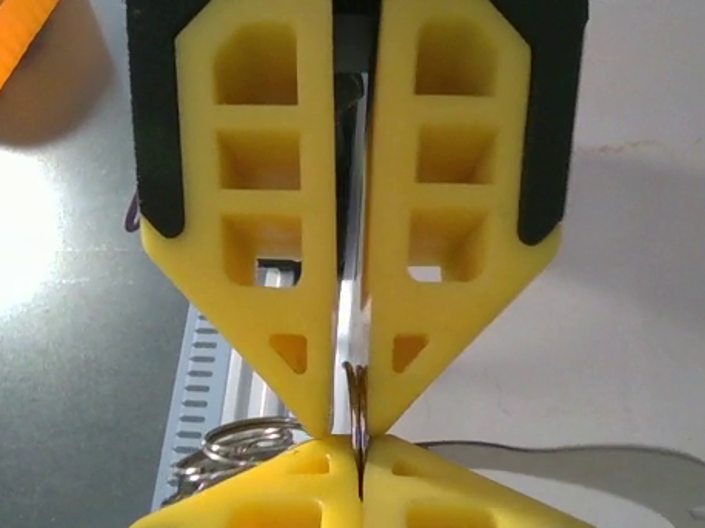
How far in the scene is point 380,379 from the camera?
84mm

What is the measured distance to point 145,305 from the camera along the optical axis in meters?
0.476

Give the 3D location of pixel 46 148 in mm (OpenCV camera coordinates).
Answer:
(-283, -107, 556)

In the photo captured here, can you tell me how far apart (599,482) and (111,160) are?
1.528ft

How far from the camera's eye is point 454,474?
7.8cm

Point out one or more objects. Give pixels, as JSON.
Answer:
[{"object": "thin wire keyring", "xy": [356, 408]}]

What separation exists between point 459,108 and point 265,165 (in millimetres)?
28

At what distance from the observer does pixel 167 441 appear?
1.410 feet

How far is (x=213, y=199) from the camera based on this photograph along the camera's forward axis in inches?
3.10

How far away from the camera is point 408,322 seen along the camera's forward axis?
8.2 cm

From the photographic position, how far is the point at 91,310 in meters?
0.481

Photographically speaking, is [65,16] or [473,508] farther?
[65,16]

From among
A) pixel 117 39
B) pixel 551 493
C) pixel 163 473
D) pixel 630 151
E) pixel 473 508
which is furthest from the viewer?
pixel 117 39

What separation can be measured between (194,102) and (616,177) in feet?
1.495

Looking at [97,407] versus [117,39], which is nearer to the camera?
[97,407]

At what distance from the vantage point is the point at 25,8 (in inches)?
22.92

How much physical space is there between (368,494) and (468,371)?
36.1 centimetres

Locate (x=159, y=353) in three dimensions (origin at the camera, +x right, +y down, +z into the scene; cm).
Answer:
(-14.6, 6.7, 45.8)
